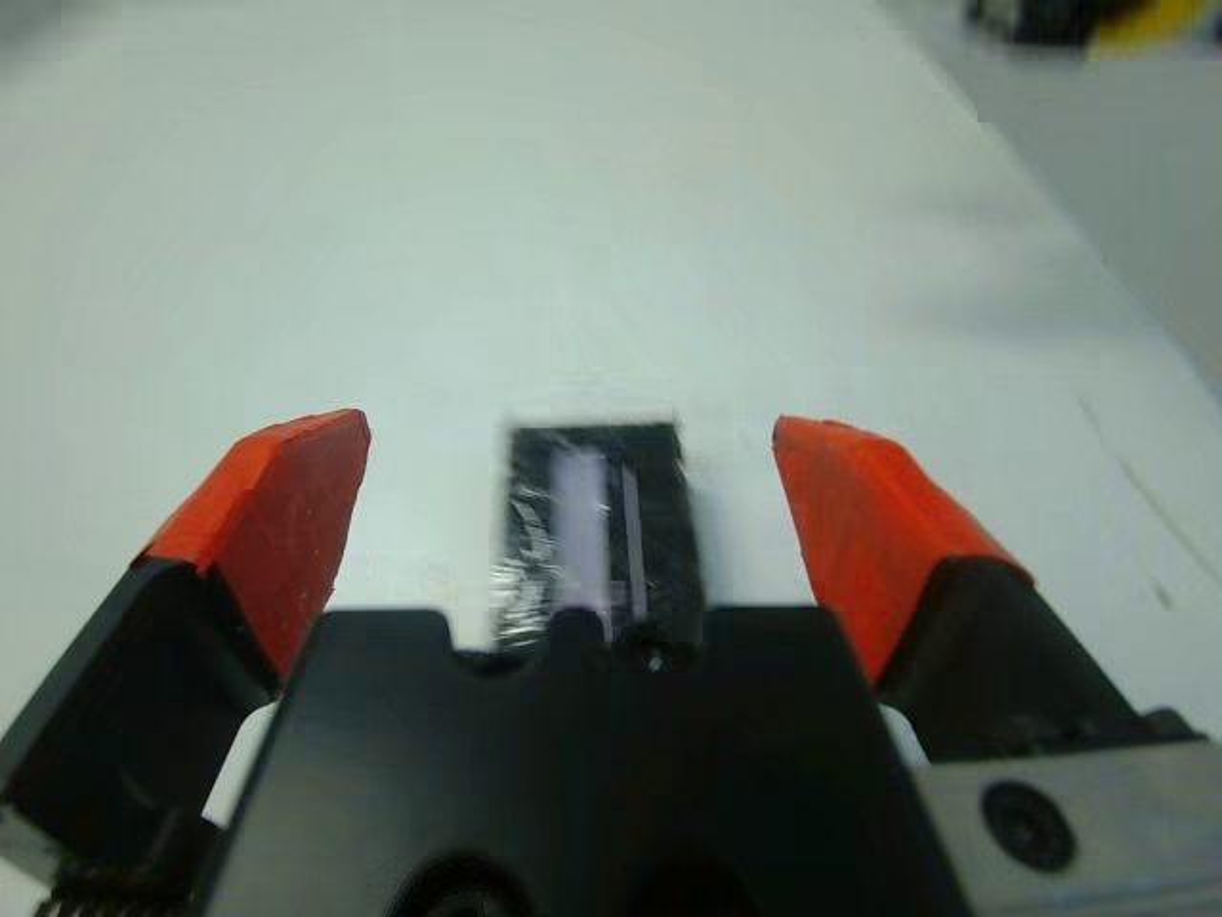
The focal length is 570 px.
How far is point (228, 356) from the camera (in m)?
0.259
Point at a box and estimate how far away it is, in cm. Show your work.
Pixel: (596, 522)
Edges: (503, 540), (694, 540)
Span in the image = 694 - 503 = 191 px
Physical span ≈ 5.6 cm
Distance from the camera = focal length × physical span / span in the image = 570 × 5.6 / 191 = 16.7 cm
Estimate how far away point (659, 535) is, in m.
0.168
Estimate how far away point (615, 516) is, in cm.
17.2
